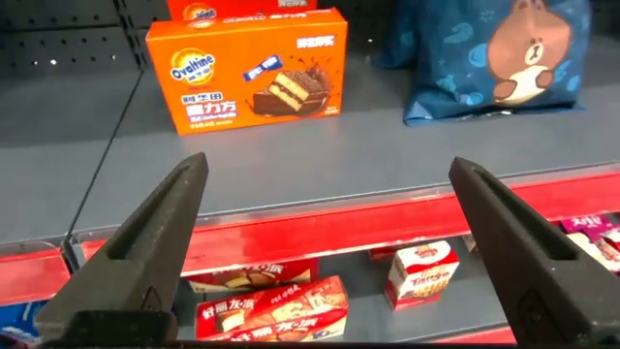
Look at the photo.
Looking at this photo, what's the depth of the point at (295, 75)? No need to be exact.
It's 32 cm away.

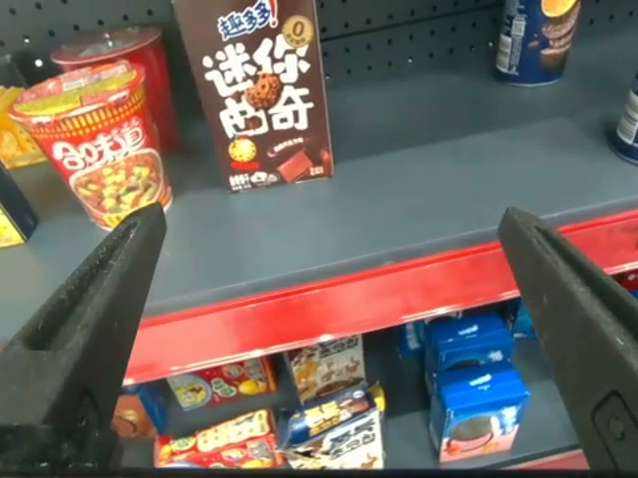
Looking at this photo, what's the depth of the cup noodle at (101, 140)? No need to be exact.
It's 28 cm away.

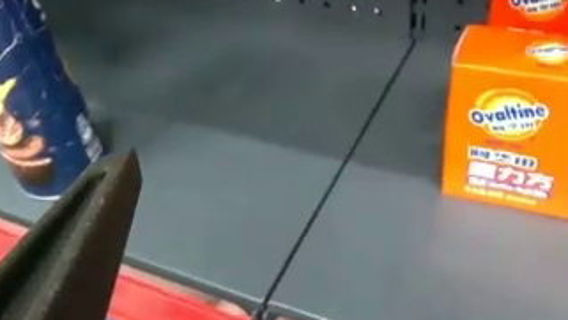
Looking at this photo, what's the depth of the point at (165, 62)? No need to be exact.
It's 51 cm away.

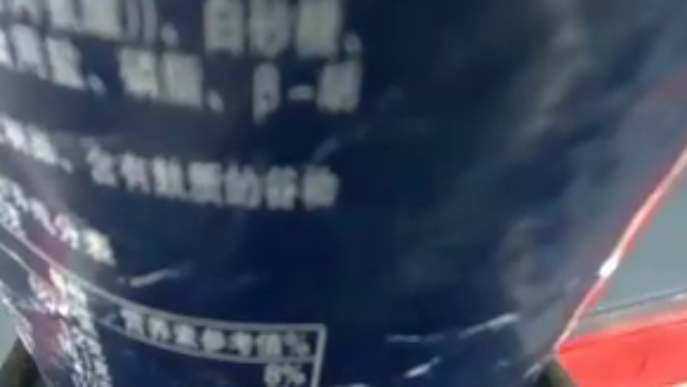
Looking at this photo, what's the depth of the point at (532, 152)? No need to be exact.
It's 4 cm away.

